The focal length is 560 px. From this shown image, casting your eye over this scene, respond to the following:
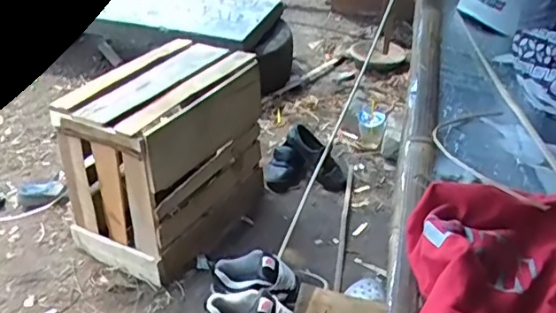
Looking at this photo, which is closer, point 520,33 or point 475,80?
point 520,33

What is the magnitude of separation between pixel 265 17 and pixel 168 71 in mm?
737

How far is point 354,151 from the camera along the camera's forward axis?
182.6 cm

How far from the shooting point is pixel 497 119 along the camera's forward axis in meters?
0.945

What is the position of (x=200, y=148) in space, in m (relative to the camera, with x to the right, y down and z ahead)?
(-0.218, -0.024, 1.560)

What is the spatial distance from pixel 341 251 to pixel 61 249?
0.736 meters

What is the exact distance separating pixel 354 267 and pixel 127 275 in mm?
576

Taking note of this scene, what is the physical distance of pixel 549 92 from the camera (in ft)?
2.736

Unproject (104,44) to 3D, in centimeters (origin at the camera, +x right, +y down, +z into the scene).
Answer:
(-70.0, -45.1, 223.5)

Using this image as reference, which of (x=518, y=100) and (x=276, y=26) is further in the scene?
(x=276, y=26)

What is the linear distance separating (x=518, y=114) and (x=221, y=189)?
87.2 cm

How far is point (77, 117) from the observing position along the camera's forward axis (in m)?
1.230

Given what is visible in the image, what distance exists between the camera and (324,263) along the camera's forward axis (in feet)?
4.632

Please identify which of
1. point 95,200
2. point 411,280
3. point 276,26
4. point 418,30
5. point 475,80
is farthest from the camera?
point 276,26

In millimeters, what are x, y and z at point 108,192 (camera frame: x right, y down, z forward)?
(-404, 85, 1324)

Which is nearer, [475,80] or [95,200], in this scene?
[475,80]

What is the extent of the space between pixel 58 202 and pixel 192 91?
0.552m

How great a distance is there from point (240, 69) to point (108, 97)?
1.172ft

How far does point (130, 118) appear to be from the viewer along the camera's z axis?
123.2 cm

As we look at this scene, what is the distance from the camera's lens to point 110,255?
4.568 feet

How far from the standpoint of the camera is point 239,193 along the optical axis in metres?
1.593

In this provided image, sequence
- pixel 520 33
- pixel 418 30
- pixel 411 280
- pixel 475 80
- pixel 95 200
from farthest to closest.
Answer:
pixel 95 200, pixel 418 30, pixel 475 80, pixel 520 33, pixel 411 280

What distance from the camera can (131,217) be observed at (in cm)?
132.0
